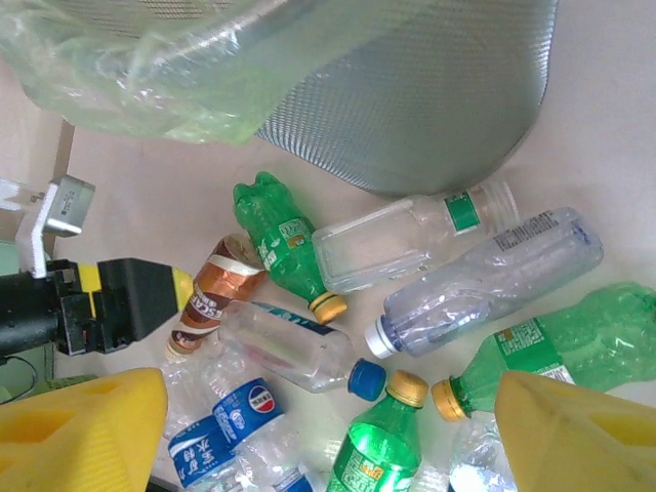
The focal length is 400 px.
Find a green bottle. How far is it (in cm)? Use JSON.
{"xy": [379, 458], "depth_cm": 29.9}
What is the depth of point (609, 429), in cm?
7.1
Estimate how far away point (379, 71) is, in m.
0.157
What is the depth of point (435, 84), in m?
0.180
